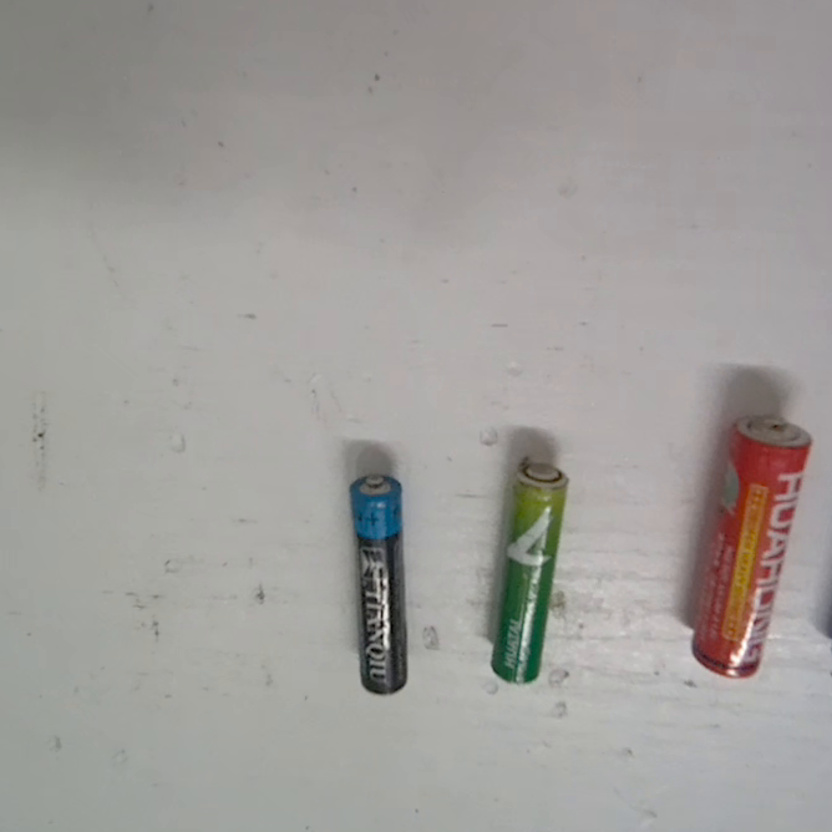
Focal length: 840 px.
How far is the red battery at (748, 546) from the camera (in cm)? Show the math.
Physical size ≈ 4.9 cm
Edge pixels: (723, 674), (775, 417)
Size in the image = √((775 - 723)² + (674 - 417)²) = 262 px
Distance from the camera = focal length × physical size / size in the image = 840 × 4.9 / 262 = 15.7 cm
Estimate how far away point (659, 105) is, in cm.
14.2
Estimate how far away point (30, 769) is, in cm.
19.2
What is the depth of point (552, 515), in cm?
15.8
